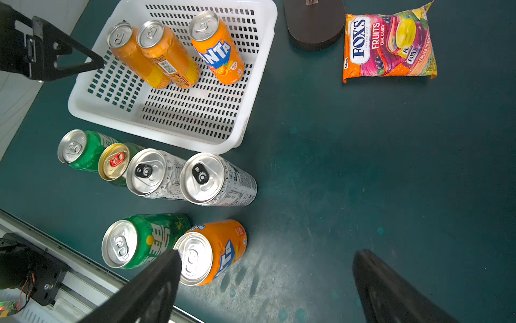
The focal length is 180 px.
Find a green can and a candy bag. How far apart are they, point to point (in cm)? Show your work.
Green can: pixel (138, 237), depth ≈ 23.7 cm
Candy bag: pixel (387, 43), depth ≈ 32.9 cm
Gap across the image ≈ 48.7 cm
Depth gap = 32.9 − 23.7 = 9.2 cm
Straight-line distance = √(gap across the image² + depth gap²) = √(48.7² + 9.2²) = 49.6 cm
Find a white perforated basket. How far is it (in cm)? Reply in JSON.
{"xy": [197, 118], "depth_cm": 39.9}
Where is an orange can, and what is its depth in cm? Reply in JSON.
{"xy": [212, 245], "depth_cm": 21.6}
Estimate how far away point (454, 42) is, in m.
0.342
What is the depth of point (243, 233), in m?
0.305
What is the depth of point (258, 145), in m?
0.362
